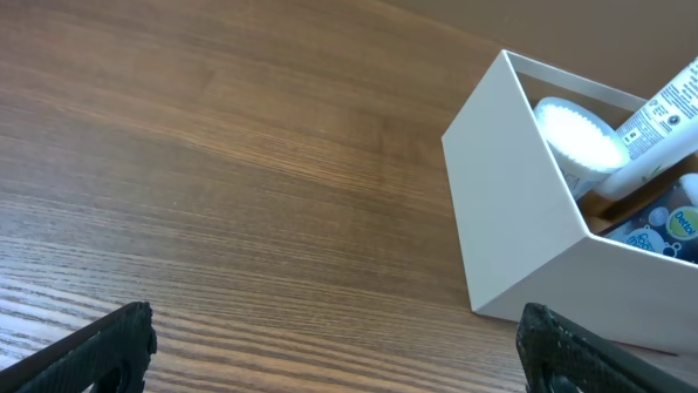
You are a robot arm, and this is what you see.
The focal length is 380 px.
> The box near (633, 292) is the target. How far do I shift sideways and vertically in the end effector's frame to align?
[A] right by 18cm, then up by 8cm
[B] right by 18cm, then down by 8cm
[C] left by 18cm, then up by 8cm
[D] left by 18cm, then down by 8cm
B
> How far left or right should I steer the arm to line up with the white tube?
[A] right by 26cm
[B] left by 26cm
A
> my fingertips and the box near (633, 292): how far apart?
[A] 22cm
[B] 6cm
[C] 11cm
A
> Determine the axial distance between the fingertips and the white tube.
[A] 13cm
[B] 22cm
B
